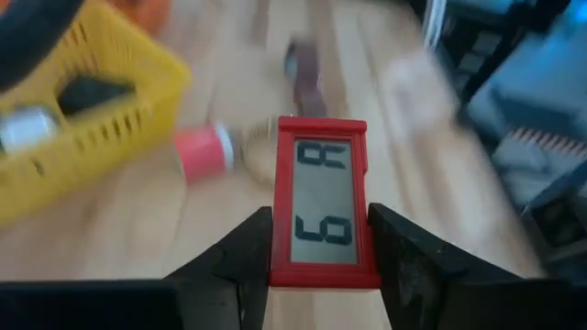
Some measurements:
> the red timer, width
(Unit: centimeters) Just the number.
3.1
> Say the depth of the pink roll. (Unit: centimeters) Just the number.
19.6
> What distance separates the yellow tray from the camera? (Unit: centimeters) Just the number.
14.9
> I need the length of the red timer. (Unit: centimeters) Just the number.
6.1
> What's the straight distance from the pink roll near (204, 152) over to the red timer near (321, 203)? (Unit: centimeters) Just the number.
11.9
